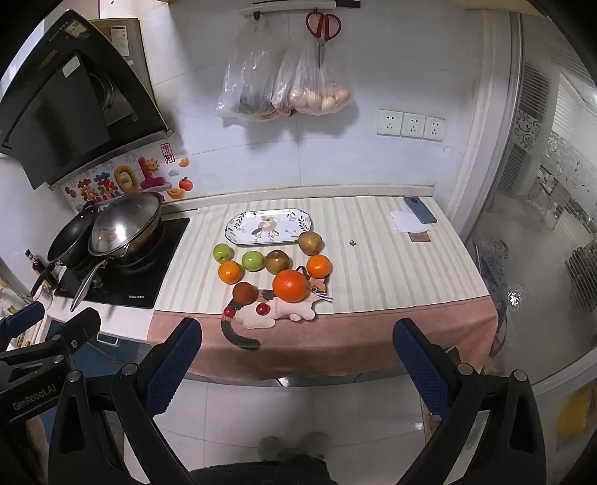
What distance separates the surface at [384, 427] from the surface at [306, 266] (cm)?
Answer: 97.1 centimetres
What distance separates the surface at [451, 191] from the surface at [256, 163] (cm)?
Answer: 74.2 centimetres
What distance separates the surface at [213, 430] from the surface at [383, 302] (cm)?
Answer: 110.6 centimetres
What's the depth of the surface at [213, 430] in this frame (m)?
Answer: 0.892 metres
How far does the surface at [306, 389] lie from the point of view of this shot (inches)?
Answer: 41.3 inches
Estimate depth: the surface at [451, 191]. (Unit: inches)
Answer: 28.5 inches
